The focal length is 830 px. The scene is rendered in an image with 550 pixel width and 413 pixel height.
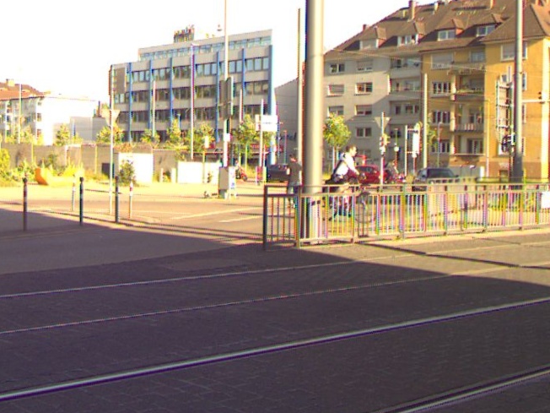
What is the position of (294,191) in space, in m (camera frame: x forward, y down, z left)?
(13.50, -0.23, -0.25)

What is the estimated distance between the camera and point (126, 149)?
54.8 m

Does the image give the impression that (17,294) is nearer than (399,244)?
Yes

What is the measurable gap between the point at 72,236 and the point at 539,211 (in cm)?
1315

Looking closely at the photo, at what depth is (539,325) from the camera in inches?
305

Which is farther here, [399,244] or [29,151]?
[29,151]

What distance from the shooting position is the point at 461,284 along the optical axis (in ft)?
32.2

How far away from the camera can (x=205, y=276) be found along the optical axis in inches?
381

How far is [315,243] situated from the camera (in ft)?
43.6

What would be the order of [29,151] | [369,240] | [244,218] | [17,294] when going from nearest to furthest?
1. [17,294]
2. [369,240]
3. [244,218]
4. [29,151]

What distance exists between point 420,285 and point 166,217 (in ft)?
32.6

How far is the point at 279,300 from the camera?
8.29 meters

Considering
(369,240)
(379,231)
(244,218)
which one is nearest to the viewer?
(369,240)

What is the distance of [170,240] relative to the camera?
45.7 ft

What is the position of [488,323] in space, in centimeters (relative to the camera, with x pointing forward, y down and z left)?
(782, 94, -174)

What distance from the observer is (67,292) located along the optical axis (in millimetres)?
8010

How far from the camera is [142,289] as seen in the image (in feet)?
28.1

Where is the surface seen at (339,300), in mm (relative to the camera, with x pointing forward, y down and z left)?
(8389, 850, -567)

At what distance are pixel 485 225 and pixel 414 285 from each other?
8.69 metres

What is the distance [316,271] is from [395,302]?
2.00 metres

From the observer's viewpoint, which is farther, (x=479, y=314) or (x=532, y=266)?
(x=532, y=266)

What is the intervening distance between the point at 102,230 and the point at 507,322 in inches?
344

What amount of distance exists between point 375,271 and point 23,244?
546 cm
